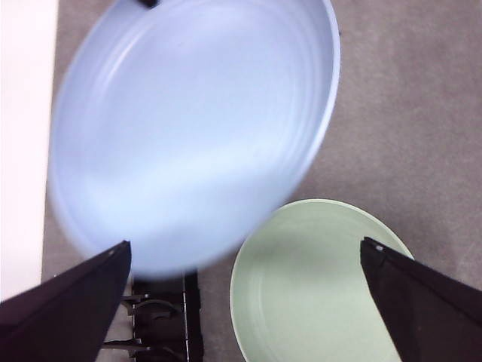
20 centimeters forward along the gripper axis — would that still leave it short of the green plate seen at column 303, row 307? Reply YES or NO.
NO
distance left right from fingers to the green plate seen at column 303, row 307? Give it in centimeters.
right: 5.9
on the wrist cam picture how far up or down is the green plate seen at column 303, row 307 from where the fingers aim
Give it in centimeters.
down: 17.2
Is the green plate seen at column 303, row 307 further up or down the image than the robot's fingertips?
down
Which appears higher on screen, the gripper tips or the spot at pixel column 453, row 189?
the spot at pixel column 453, row 189
